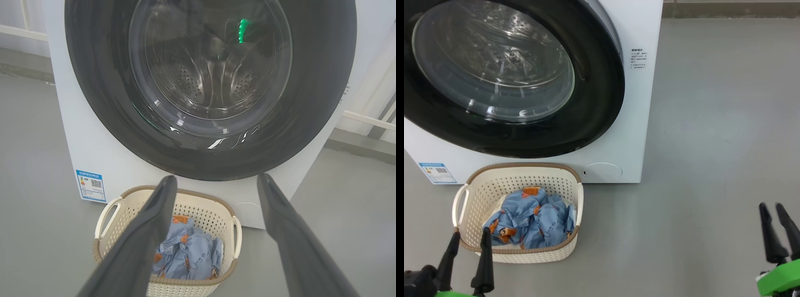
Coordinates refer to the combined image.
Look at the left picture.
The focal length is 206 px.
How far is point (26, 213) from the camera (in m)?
0.527
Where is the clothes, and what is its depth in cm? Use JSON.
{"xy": [190, 255], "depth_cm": 45.5}
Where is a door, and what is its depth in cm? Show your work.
Position in the image: (321, 82)
Opposite edges: (81, 90), (344, 90)
Size in pixels = 344 - 81 = 263 px
Real size: about 47.2 cm
Distance = focal length * real size / size in pixels = 206 * 47.2 / 263 = 37.0 cm
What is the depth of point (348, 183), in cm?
101.4
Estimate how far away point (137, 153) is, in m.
0.450
